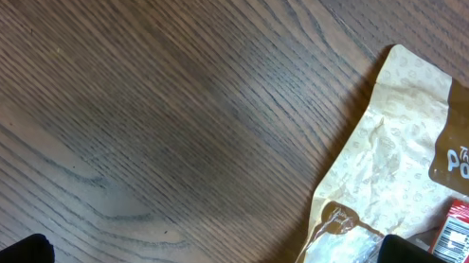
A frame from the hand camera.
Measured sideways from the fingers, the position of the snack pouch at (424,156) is 0.12 m right.
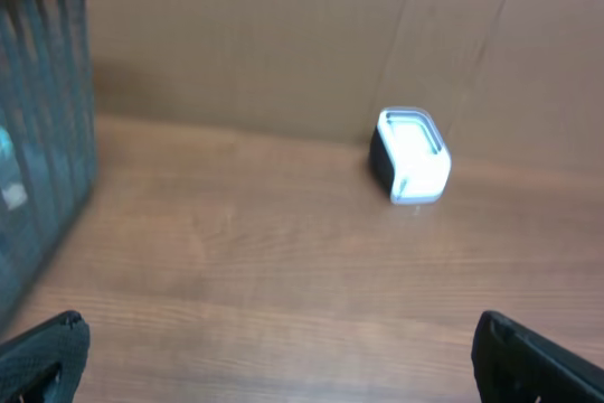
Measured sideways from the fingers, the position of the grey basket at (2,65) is 0.19 m left.
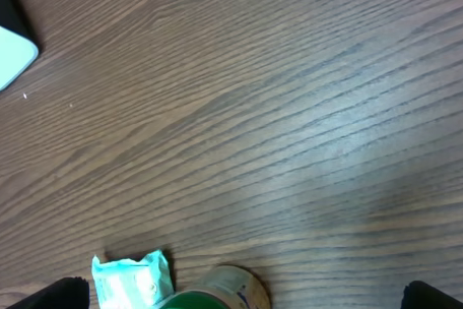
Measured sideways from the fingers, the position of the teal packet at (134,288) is 0.09 m left.
